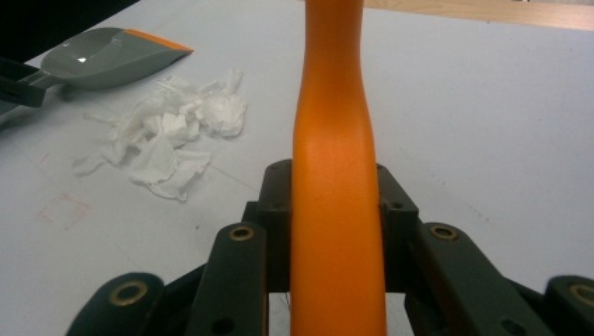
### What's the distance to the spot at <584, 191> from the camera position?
Looks like 7.3in.

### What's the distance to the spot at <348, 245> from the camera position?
Looks like 2.8in.

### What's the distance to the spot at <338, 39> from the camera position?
Looks like 3.5in.

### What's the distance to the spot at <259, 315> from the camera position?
Looks like 1.9in.

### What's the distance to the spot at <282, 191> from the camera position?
Looks like 3.4in.

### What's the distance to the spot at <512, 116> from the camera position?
Looks like 9.3in.

